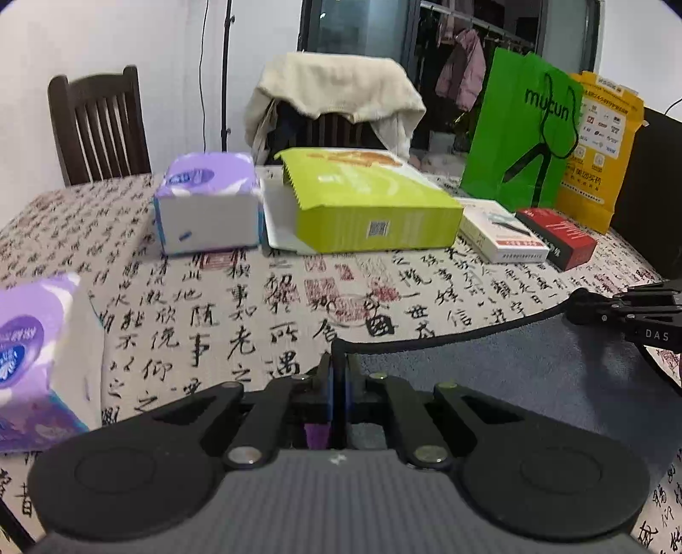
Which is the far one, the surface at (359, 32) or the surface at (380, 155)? I think the surface at (359, 32).
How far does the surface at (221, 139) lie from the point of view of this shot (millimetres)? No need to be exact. I'd say 1358 mm.
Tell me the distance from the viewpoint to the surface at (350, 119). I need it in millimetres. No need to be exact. Around 1096 mm.
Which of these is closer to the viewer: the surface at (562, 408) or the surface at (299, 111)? the surface at (562, 408)
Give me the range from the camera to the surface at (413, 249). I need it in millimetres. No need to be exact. It's about 326 mm away.
